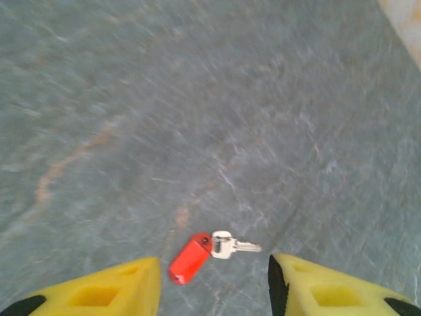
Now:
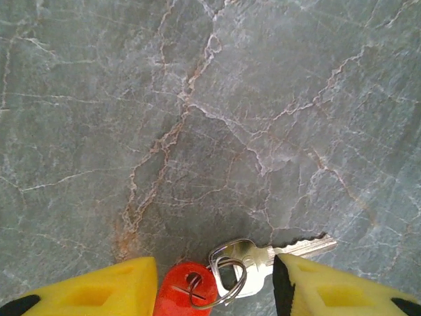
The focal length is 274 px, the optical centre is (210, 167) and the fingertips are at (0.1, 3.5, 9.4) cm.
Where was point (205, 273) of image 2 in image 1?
[210, 240]
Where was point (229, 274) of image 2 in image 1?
[217, 246]
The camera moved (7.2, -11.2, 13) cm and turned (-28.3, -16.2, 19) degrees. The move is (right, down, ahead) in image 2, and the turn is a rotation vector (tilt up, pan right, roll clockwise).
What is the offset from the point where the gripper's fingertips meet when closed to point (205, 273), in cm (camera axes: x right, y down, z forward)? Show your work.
In image 1: (210, 240)
Lens distortion: small
Corrected for the turn = (210, 240) rotated by (28.3, 16.2, -19) degrees = (292, 86)
Shift in y = 86 − 273 = -187 px
Pixels from centre = 86 − 167 = -81 px
Depth = (focal length × move down − pixels from centre × move ahead) ÷ shift = (274 × (-11.2) − (-81) × 13) ÷ (-187) = (-3068.8 − (-1053)) ÷ (-187) = -2015.8 ÷ (-187) = 10.8 cm
Right of the camera = (x − centre x) × depth ÷ focal length = (205 − 210) × 10.8 ÷ 274 = -0.2 cm
Down from the camera = (y − centre y) × depth ÷ focal length = (273 − 167) × 10.8 ÷ 274 = 4.2 cm
From the fingertips = (right, down, depth) − fingertips = (-0.2, 4.2, 10.8) − (0.1, 3.5, 9.4) = (-0.3, 0.7, 1.4) cm
Would the fingertips close on that exact spot? maybe
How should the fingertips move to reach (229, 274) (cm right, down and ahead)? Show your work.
In image 1: (217, 246)
Lens distortion: small
Corrected for the turn = (217, 246) rotated by (28.3, 16.2, -19) degrees = (301, 89)
Shift in y = 89 − 274 = -185 px
Pixels from centre = 89 − 167 = -78 px
Depth = (focal length × move down − pixels from centre × move ahead) ÷ shift = (274 × (-11.2) − (-78) × 13) ÷ (-185) = (-3068.8 − (-1014)) ÷ (-185) = -2054.8 ÷ (-185) = 11.1 cm
Right of the camera = (x − centre x) × depth ÷ focal length = (229 − 210) × 11.1 ÷ 274 = 0.8 cm
Down from the camera = (y − centre y) × depth ÷ focal length = (274 − 167) × 11.1 ÷ 274 = 4.3 cm
From the fingertips = (right, down, depth) − fingertips = (0.8, 4.3, 11.1) − (0.1, 3.5, 9.4) = (0.7, 0.8, 1.7) cm
Would the fingertips close on that exact spot? maybe
